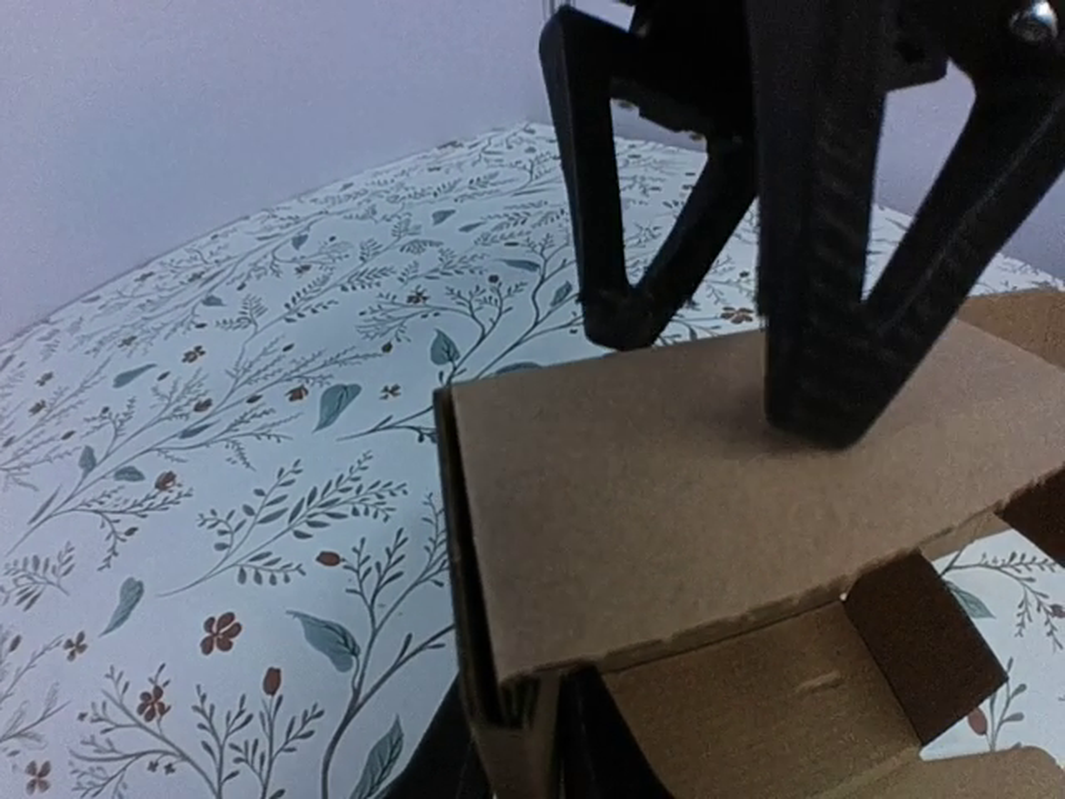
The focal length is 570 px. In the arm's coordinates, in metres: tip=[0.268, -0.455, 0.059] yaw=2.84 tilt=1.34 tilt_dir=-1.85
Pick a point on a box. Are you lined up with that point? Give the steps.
Box: at (704, 578)
Spot straight below the gripper: (529, 684)
Error right in the picture ≈ 0.021 m
Error up in the picture ≈ -0.010 m, ignoring height (the point only appears above the landing spot because of the viewpoint)
Picture right, in the arm's axes = (cos(yaw), sin(yaw)) = (cos(2.84), sin(2.84)) = (-0.955, 0.297)
Picture up, in the arm's axes = (-sin(yaw), cos(yaw)) = (-0.297, -0.955)
Move = error right × picture right + error up × picture up = 0.021 × (-0.955, 0.297) + (-0.010) × (-0.297, -0.955) = (-0.017, 0.016) m
New position = tip + move = (0.268, -0.455) + (-0.017, 0.016) = (0.251, -0.439) m
Length of the move = √((-0.017)² + 0.016²) = 0.023 m
Lined up (within 0.02 m)? 0.023 ≥ 0.02, so no
